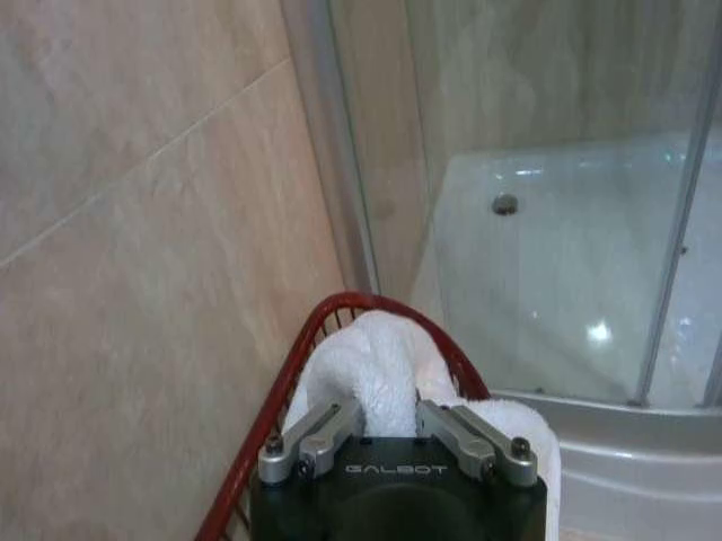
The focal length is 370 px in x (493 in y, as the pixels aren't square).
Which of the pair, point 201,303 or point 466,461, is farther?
point 201,303

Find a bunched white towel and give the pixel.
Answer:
(377,365)

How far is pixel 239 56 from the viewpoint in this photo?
0.317 meters

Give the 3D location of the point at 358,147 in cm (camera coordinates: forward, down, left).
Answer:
(44.0, -11.3, 1.1)

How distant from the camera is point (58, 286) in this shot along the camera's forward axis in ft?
0.643

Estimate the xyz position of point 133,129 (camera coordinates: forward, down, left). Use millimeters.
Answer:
(235, -70, 151)

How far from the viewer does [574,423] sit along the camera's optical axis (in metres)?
0.532

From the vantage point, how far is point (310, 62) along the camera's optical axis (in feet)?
1.249

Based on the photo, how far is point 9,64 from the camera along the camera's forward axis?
17.9cm

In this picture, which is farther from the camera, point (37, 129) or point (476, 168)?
point (476, 168)

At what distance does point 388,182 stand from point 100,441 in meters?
0.358

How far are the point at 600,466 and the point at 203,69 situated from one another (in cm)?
62.6

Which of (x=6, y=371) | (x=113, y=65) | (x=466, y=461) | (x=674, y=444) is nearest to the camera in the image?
(x=466, y=461)

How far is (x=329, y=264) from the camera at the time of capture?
44.4 centimetres

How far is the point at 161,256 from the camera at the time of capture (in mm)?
252

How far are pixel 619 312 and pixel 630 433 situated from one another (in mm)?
165

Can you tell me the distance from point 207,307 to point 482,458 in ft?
0.772

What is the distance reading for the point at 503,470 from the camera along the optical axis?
121 millimetres
